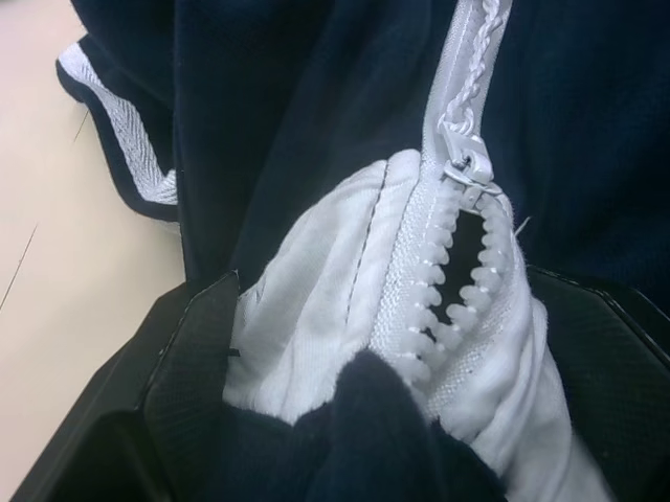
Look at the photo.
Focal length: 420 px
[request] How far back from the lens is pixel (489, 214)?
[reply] 0.078 m
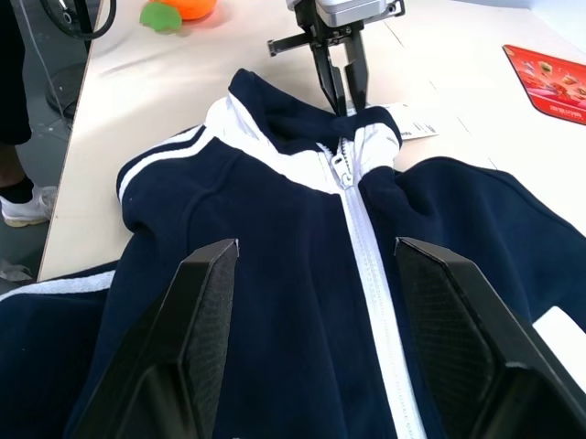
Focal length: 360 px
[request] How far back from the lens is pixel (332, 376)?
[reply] 0.154 m
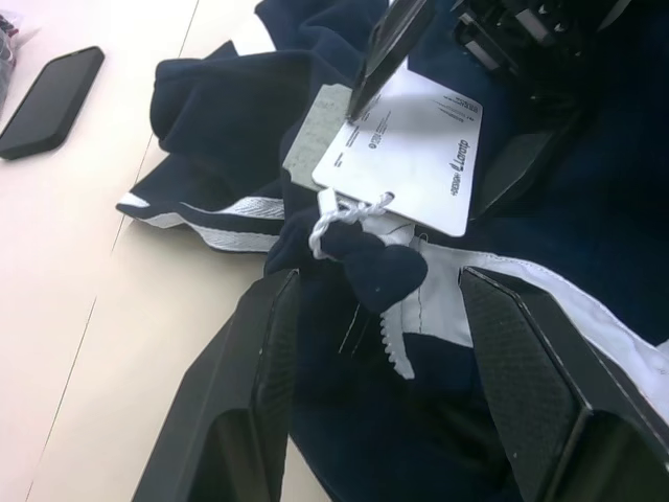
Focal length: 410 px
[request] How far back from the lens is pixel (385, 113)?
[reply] 0.171 m
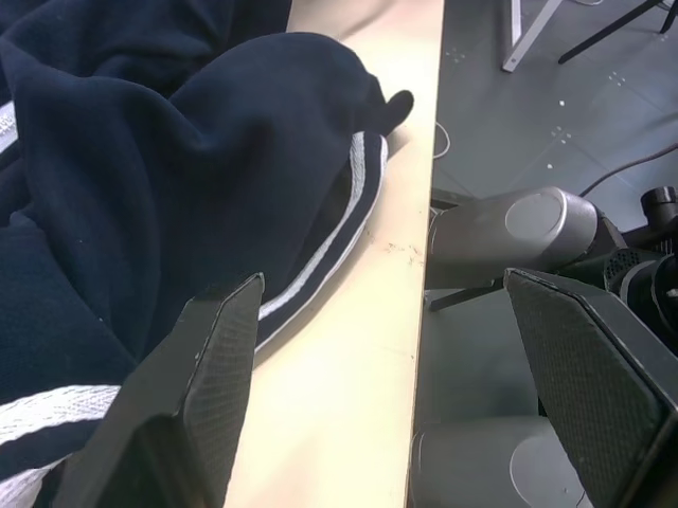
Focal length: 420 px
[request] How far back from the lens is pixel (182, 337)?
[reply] 0.069 m
